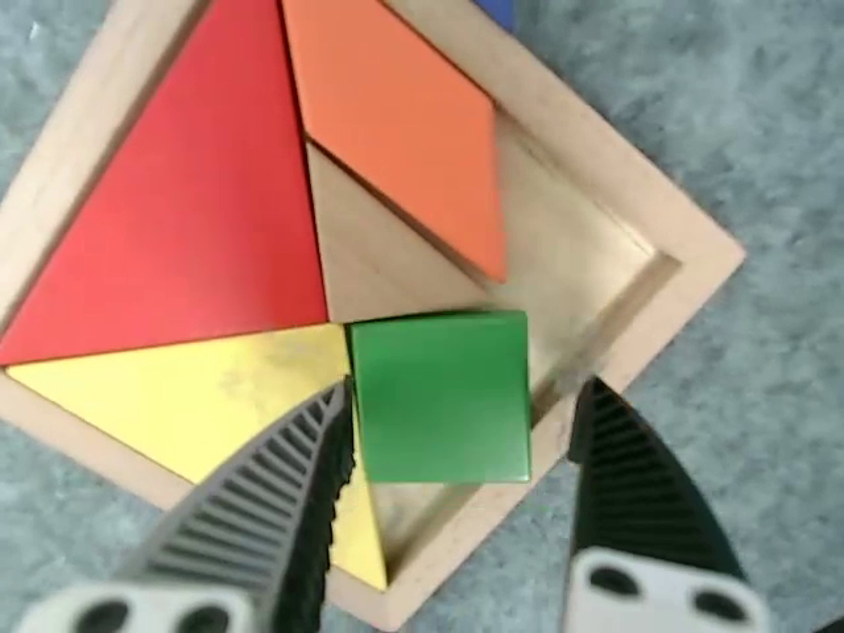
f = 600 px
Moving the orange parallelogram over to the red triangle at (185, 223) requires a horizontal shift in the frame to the left.
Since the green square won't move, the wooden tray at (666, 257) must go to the left in the image to meet it.
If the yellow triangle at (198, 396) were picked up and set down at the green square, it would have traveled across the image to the right.
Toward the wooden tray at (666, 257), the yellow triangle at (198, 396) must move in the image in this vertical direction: up.
